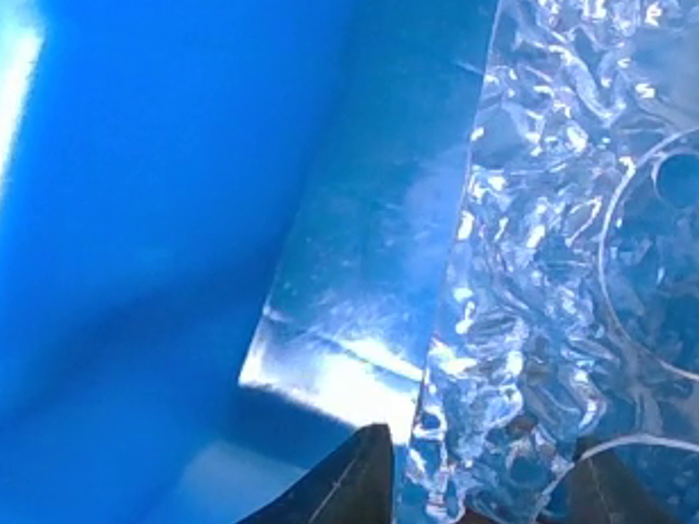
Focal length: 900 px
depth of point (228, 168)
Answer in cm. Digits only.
15.9

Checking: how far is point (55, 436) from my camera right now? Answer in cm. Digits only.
14.0

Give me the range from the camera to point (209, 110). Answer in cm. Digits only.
14.3

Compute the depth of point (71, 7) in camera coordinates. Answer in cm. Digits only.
10.1

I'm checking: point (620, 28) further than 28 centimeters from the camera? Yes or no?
no

